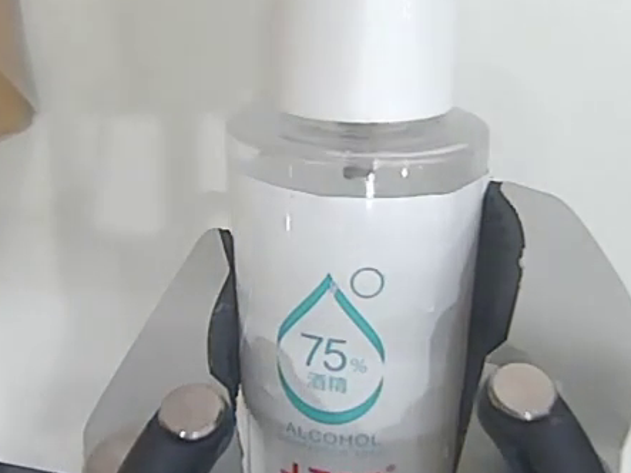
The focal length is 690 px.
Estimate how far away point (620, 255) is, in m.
0.139
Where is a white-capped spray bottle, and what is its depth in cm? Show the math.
Pixel: (361, 175)
Edges: (230, 185), (485, 185)
Apparent size = 485 - 230 = 255 px
Real size ≈ 3.8 cm
Depth = focal length · real size / apparent size = 690 · 3.8 / 255 = 10.3 cm
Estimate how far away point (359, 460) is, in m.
0.110
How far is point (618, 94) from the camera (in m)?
0.128
